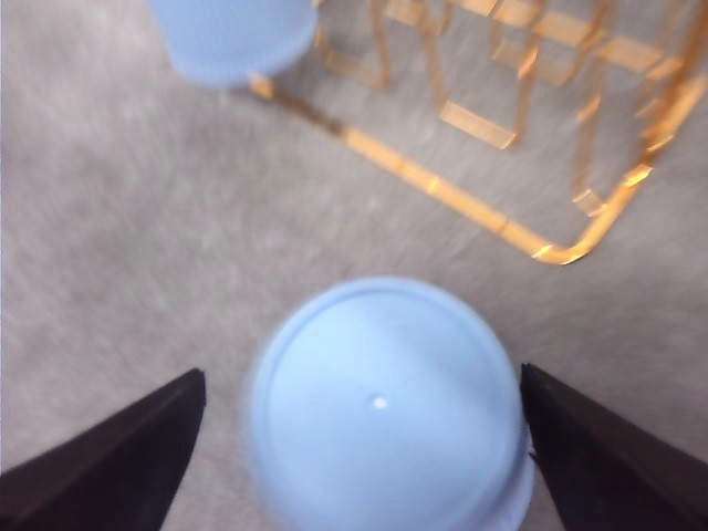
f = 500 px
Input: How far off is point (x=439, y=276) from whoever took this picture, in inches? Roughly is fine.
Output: 9 inches.
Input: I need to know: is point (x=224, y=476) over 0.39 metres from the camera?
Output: No
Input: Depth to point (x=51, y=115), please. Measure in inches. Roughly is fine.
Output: I'd say 13 inches.
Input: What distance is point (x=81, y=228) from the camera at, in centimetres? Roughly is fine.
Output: I'd estimate 28 centimetres.
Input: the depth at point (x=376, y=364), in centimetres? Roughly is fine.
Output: Depth: 11 centimetres.
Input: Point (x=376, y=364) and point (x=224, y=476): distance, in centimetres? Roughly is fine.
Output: It comes to 13 centimetres.
